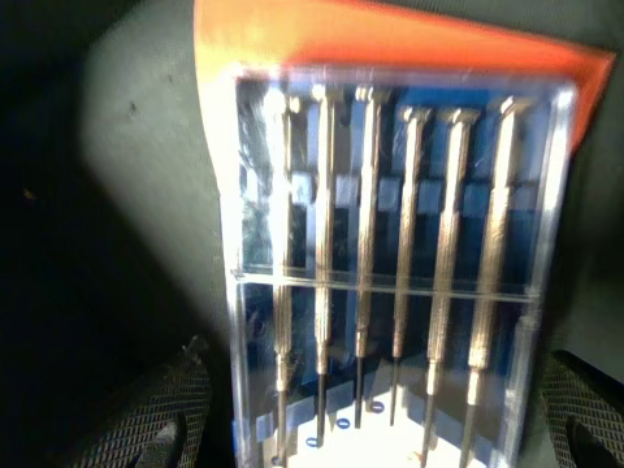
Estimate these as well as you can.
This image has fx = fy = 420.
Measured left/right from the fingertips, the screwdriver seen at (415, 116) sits 1 centimetre to the right.
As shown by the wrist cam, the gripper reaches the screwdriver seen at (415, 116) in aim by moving up.
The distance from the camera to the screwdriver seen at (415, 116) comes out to 9 centimetres.
